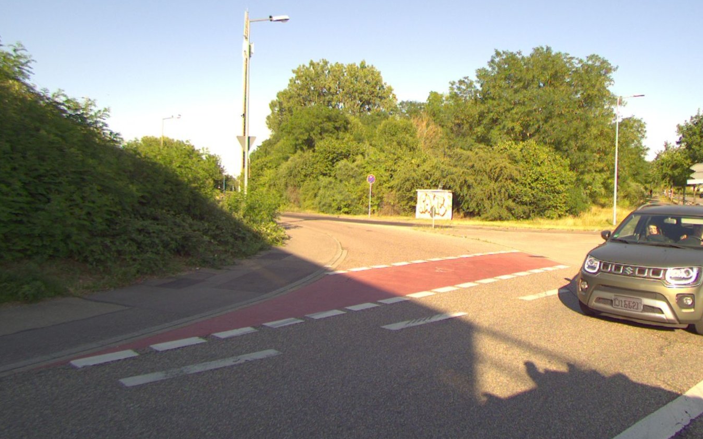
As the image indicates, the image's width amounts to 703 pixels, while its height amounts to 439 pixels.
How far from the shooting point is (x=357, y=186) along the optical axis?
139ft

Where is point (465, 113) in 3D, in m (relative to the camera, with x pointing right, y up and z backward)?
(11.74, 10.40, -52.44)

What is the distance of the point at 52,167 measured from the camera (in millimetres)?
9406

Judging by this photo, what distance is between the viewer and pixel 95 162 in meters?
9.91

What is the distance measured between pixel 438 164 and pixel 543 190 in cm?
786

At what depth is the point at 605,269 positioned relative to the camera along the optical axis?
6.63 meters

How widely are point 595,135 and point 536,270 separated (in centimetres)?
3641

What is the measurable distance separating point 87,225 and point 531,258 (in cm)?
1032

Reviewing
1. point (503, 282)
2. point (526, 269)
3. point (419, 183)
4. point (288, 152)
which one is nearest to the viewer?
point (503, 282)

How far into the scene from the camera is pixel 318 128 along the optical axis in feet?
164

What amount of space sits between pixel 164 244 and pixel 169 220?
1108 millimetres

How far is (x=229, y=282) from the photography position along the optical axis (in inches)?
374

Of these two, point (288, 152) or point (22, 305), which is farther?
point (288, 152)

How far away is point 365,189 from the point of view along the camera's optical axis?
135 feet

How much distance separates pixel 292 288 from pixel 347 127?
44721mm

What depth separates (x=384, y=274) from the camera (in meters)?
10.4

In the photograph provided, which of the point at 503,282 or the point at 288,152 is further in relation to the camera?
the point at 288,152

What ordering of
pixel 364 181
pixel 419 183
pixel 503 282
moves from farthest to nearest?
pixel 364 181, pixel 419 183, pixel 503 282

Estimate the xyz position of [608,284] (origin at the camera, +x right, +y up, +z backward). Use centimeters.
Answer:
(340, -83, -667)

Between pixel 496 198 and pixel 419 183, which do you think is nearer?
pixel 496 198

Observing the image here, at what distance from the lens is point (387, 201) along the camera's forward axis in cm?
4049

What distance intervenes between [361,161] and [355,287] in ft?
116

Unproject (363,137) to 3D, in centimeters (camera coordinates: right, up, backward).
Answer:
(126, 771, -5075)
